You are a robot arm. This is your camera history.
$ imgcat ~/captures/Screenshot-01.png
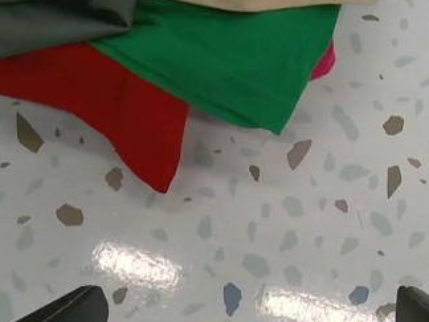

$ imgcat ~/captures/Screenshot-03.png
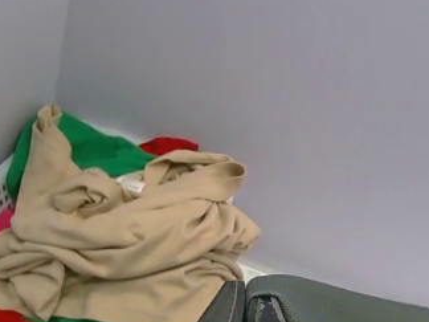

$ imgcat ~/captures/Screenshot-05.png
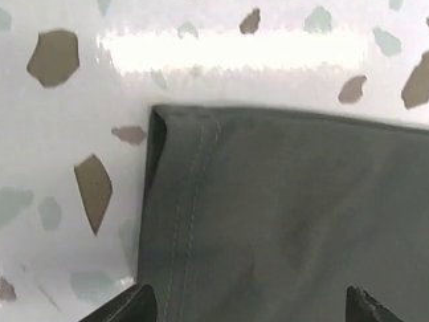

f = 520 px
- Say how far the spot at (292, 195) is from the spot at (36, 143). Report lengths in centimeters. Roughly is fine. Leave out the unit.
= 9
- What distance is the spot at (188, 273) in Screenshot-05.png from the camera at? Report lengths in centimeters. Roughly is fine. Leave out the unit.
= 20
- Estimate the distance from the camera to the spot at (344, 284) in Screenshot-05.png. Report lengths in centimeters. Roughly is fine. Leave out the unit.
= 21
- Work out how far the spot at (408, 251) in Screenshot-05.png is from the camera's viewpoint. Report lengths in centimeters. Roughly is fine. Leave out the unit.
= 22
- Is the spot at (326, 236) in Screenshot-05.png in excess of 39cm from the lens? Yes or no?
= No.
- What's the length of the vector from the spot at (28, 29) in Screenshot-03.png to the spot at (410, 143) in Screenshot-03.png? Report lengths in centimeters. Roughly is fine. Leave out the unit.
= 47
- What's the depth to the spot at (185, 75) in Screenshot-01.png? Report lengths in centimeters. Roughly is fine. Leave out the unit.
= 28
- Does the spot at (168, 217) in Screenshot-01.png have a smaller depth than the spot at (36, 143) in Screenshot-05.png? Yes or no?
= No.
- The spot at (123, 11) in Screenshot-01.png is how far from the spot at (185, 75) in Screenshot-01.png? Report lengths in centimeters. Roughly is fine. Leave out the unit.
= 4
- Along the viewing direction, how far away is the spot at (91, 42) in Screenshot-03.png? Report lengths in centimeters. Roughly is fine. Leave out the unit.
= 70
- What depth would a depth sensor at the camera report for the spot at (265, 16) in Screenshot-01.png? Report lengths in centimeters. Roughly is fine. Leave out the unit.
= 29
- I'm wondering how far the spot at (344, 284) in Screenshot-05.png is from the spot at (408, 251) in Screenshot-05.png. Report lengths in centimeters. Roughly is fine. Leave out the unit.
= 3
